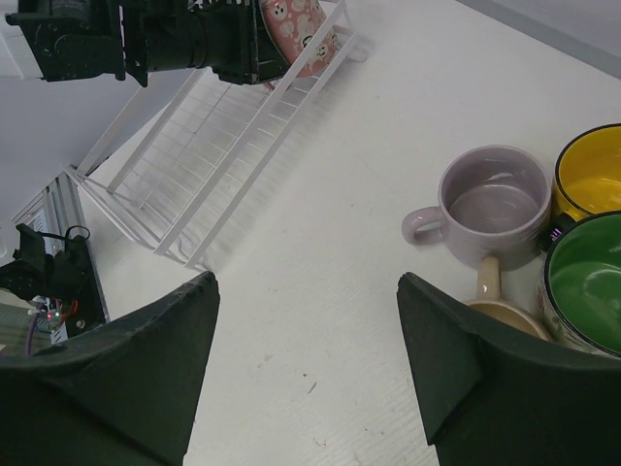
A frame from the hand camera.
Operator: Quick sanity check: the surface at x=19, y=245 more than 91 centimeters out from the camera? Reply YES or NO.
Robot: NO.
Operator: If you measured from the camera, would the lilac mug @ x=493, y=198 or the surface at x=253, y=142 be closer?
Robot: The lilac mug @ x=493, y=198.
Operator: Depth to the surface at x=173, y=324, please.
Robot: 10.1 centimeters.
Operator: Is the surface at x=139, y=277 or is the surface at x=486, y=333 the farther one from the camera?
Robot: The surface at x=139, y=277.
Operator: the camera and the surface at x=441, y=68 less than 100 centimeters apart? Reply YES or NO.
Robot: YES.
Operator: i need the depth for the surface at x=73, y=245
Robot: 67.4 centimeters.
